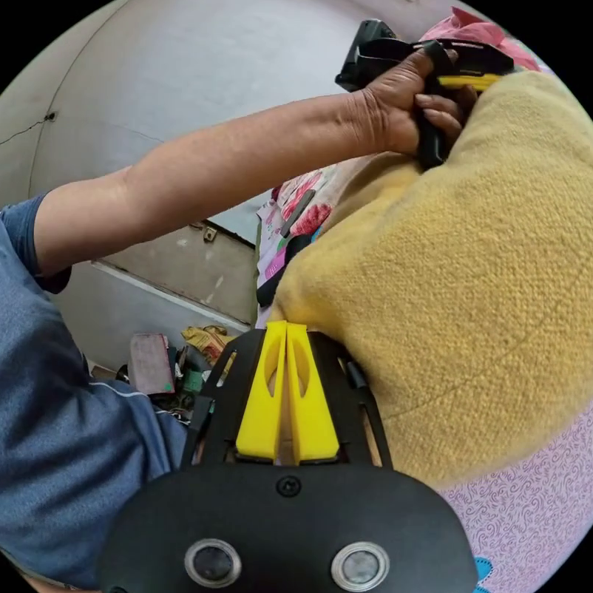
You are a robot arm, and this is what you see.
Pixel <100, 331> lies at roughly 2.286 m from the camera.
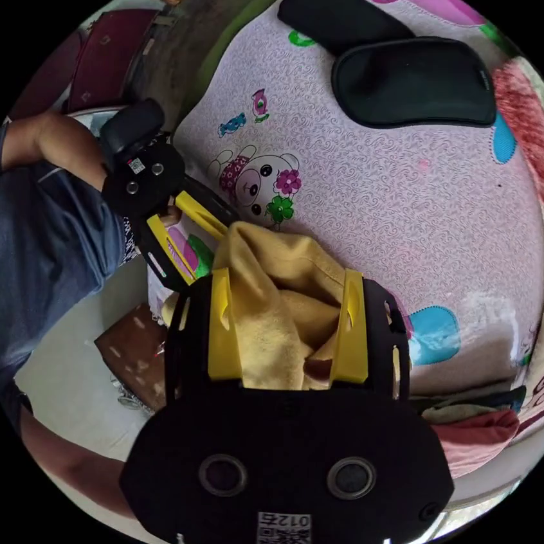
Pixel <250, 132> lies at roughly 0.258 m from the camera.
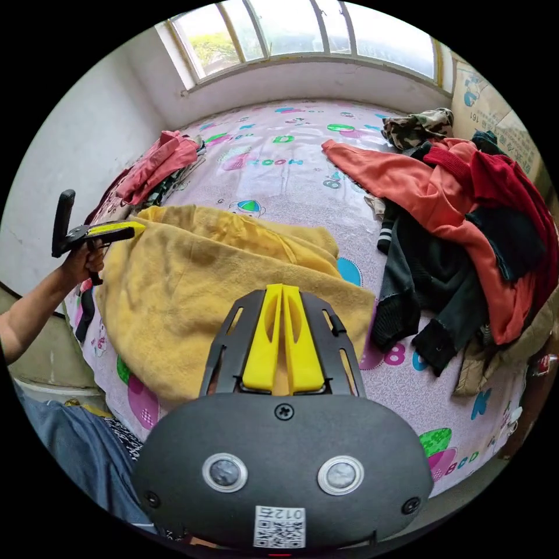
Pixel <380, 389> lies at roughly 0.262 m from the camera.
